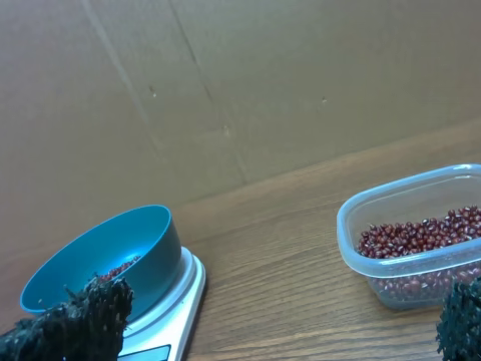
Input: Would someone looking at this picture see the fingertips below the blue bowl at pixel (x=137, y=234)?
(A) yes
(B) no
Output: A
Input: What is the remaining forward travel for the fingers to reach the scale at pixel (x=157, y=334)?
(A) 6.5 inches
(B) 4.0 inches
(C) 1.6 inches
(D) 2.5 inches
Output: A
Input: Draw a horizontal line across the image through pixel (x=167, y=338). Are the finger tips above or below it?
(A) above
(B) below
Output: A
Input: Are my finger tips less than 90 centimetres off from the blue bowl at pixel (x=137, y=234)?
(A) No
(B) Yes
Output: B
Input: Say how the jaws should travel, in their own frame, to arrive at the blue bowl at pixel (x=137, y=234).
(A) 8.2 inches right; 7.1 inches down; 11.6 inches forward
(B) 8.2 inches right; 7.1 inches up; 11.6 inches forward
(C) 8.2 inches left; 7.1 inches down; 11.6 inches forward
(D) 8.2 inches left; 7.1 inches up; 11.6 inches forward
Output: C
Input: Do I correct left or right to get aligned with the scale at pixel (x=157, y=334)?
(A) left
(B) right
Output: A
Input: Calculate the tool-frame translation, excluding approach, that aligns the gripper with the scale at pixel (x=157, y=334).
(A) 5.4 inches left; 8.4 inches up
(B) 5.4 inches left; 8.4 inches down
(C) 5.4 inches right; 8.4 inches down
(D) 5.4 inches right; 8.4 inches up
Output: B
